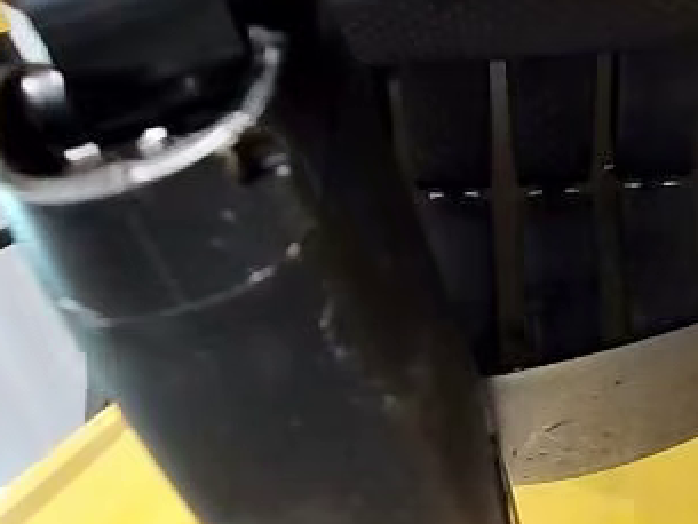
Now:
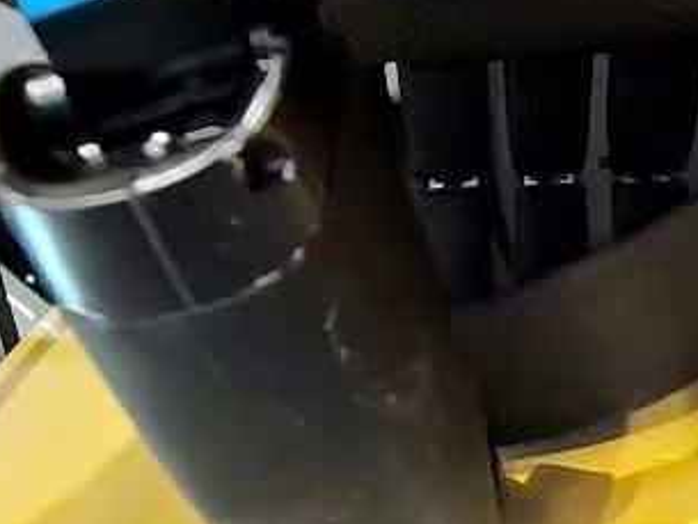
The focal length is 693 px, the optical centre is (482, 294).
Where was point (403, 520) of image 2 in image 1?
on the gripper
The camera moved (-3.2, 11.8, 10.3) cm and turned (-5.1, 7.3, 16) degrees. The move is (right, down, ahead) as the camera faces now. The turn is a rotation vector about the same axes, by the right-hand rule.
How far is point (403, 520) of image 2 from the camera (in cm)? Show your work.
Same point in image 1: it moves with the camera, so can't triangulate
Depth by eye ≈ 6.7 cm
